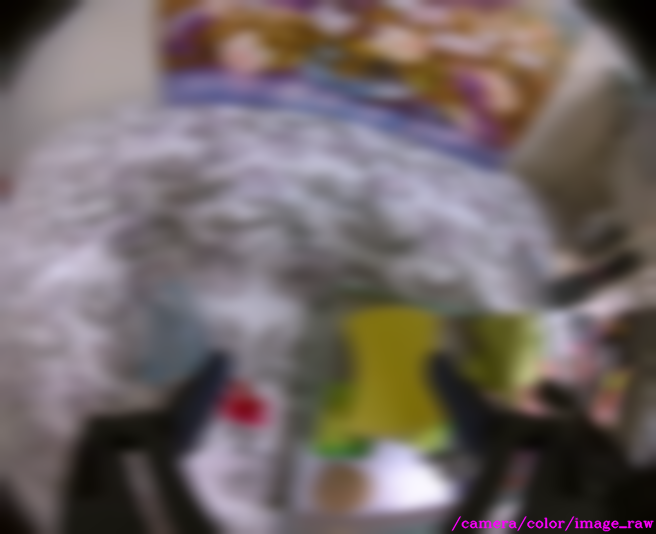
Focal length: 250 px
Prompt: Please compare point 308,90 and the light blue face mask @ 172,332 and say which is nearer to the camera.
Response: the light blue face mask @ 172,332

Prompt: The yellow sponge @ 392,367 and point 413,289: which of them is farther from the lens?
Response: point 413,289

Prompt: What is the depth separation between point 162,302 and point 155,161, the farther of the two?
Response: roughly 3.9 inches

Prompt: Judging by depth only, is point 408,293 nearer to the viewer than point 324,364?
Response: nope

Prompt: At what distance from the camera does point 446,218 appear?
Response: roughly 11.4 inches

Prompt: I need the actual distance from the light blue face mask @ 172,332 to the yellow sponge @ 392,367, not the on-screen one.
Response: roughly 6.2 inches

